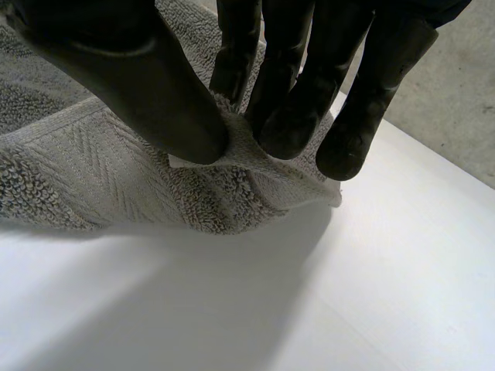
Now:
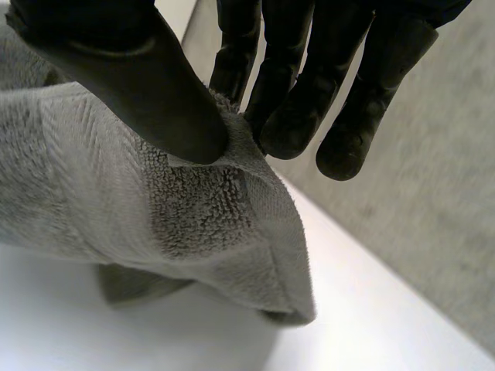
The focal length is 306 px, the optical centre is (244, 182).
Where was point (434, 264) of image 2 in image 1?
[452, 114]
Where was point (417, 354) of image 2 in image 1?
[448, 190]
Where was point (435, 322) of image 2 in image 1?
[455, 172]
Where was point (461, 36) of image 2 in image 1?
out of view
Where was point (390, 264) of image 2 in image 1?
[402, 125]
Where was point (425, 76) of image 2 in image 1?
out of view
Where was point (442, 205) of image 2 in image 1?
[464, 41]
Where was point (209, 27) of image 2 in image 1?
out of view
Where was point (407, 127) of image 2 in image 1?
out of view
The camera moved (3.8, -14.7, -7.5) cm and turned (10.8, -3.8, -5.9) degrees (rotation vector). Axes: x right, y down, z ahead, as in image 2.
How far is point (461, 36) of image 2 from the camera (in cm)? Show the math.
Match in image 1: out of view, so can't triangulate
Depth by eye ≈ 55.4 cm
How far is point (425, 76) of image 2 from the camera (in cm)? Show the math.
Match in image 1: out of view, so can't triangulate
Depth by eye ≈ 59.4 cm
